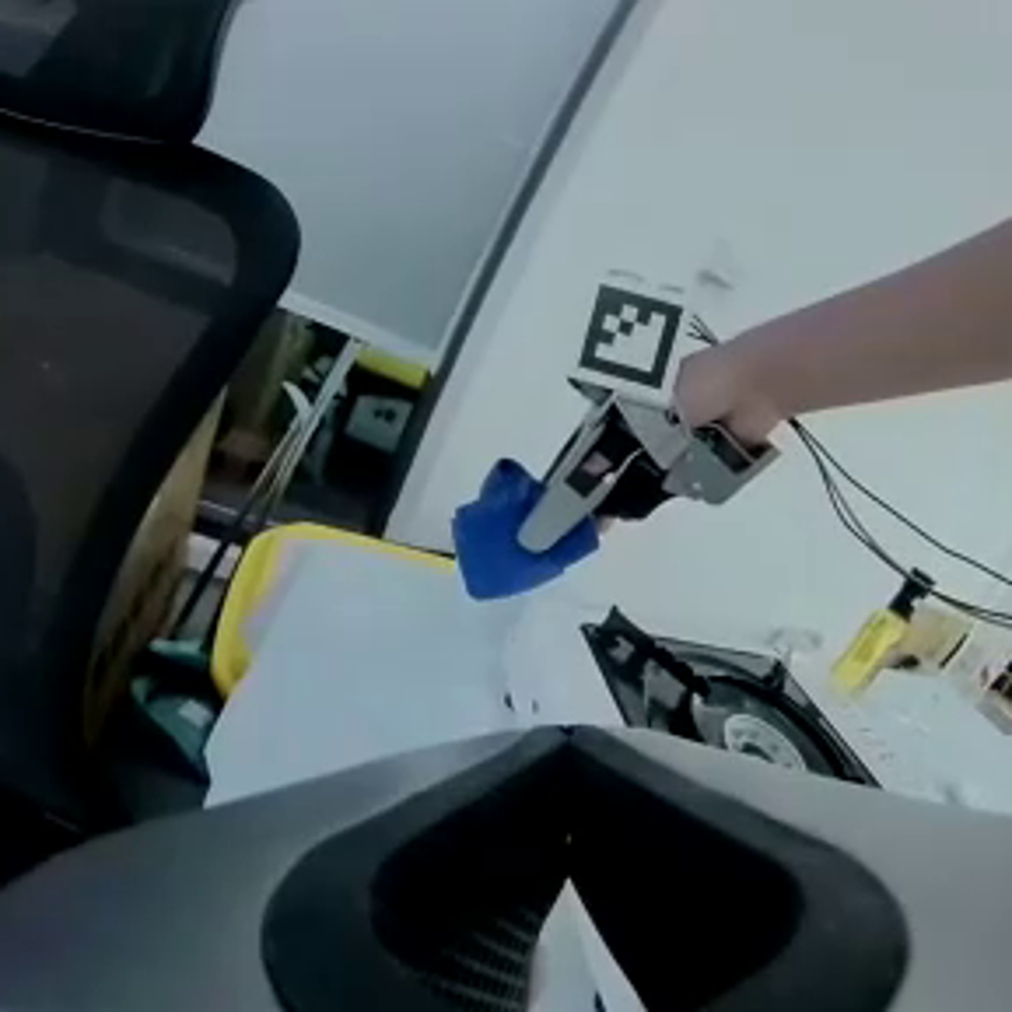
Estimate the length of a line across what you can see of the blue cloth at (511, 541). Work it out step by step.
True size ≈ 8.0 cm
Endpoints: (467, 505), (554, 576)
Apparent size = sqrt((554 - 467)^2 + (576 - 505)^2) = 112 px
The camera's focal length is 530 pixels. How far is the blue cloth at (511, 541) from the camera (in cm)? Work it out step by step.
Distance from the camera = focal length * true size / apparent size = 530 * 8.0 / 112 = 37.9 cm
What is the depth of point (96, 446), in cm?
27.8
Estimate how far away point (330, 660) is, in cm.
32.5
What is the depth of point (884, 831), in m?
0.063
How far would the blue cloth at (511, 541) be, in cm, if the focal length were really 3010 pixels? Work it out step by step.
Distance from the camera = focal length * true size / apparent size = 3010 * 8.0 / 112 = 215.0 cm
